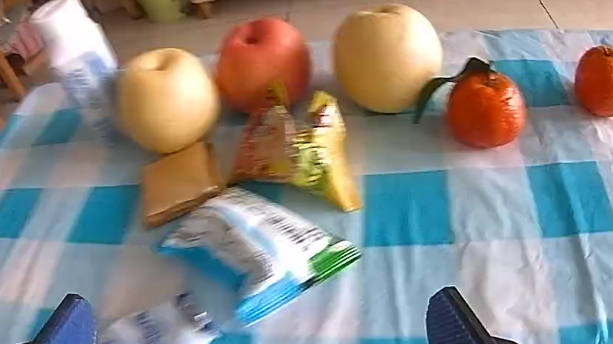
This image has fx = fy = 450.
Moving the white bottle seen at (78, 62) only sideways to close the gap with the red apple seen at (262, 65), does it go right or left? right
If I poke the flat tan square seen at (182, 183) on its right side, will it slide toward the centre of the photo? no
If a card slides sideways across the lens and the orange-and-yellow packet seen at (295, 150) is still visible after the white bottle seen at (78, 62) is hidden, which side did the card come from, left or right? left
Suppose the photo is turned upside down. Does the flat tan square seen at (182, 183) end up nearer the bottom than the white bottle seen at (78, 62)? no
